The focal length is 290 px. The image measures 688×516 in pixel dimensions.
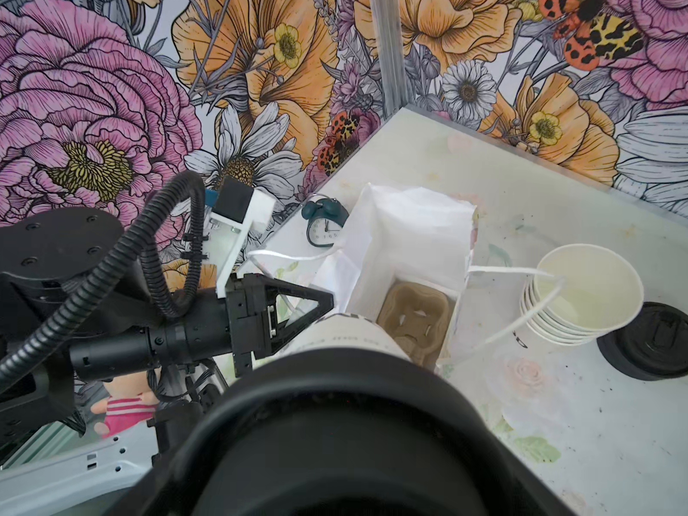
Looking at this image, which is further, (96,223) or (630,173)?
(630,173)

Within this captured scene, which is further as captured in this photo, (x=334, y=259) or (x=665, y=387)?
(x=665, y=387)

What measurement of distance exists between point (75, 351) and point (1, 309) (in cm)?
5.3

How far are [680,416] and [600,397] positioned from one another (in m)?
0.08

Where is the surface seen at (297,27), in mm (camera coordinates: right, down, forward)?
(-84, -388, 537)

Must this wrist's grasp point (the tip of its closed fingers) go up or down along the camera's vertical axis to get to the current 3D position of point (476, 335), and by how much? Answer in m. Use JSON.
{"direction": "down", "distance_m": 0.063}

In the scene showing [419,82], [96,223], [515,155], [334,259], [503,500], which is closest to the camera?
[503,500]

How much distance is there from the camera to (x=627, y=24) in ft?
1.24

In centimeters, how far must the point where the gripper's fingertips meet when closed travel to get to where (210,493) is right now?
4.6

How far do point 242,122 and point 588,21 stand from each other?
54.3cm

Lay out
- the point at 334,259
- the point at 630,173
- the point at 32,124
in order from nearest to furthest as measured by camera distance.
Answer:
the point at 334,259
the point at 32,124
the point at 630,173

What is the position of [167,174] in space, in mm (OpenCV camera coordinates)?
(-309, -134, 506)

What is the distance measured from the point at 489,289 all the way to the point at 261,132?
513mm

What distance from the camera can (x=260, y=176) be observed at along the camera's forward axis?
2.092 ft

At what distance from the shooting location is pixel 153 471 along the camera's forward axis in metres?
0.07

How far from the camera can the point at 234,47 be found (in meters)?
0.48

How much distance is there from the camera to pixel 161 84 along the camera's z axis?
0.44 m

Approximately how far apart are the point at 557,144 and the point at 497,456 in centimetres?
63.3

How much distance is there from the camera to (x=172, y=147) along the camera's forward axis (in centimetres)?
49.2

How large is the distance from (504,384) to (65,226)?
0.51 metres

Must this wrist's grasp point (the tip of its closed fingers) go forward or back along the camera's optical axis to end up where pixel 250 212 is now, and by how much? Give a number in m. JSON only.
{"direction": "forward", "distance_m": 0.153}

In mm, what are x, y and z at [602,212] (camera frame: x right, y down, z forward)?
(432, -71, 492)

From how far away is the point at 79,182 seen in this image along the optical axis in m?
0.43

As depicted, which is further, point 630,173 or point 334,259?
point 630,173

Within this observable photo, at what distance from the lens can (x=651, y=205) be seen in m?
0.48

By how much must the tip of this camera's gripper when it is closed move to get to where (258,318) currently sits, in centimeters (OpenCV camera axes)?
(-6.9, -0.8, 14.2)

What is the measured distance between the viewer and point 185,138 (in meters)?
0.50
